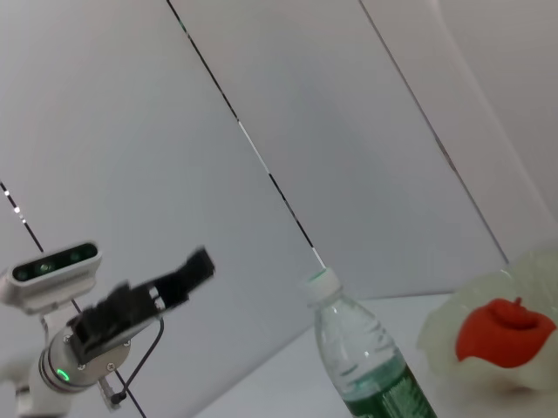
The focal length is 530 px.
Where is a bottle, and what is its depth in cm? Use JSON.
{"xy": [367, 367], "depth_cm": 40.3}
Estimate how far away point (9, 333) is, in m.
0.813
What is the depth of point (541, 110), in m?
0.526
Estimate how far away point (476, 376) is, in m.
0.435
